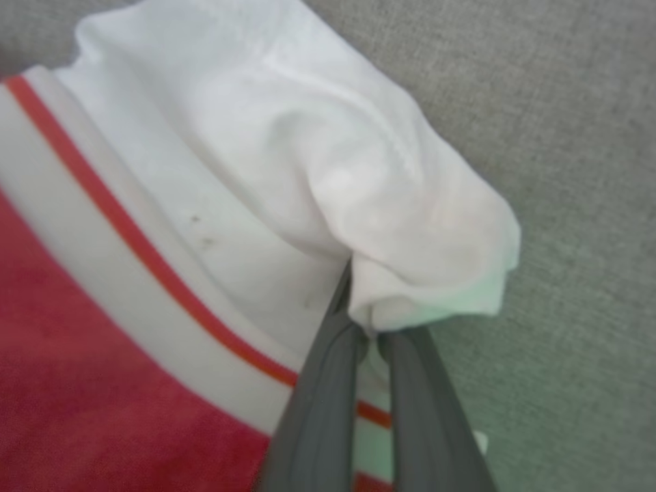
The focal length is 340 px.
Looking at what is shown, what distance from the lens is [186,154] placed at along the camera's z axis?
0.096 metres

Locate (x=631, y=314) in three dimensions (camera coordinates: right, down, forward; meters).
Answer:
(0.079, 0.018, 0.077)

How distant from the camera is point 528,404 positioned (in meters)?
0.085

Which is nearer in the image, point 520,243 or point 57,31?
point 520,243

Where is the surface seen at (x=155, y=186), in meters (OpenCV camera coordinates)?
(-0.047, -0.016, 0.096)

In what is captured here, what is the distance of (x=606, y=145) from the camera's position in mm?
74

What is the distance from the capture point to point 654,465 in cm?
7.9

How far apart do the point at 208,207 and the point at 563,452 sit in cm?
12.1

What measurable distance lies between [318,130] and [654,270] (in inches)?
3.70

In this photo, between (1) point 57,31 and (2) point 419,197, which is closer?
(2) point 419,197

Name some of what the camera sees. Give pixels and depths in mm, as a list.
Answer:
- white sleeve (316, 170): 85 mm

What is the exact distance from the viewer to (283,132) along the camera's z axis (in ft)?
0.284

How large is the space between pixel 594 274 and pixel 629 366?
2.8 centimetres

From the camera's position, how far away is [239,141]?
0.090m

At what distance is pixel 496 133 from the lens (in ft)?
0.262

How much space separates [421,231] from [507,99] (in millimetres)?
40

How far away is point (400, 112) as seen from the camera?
81 millimetres
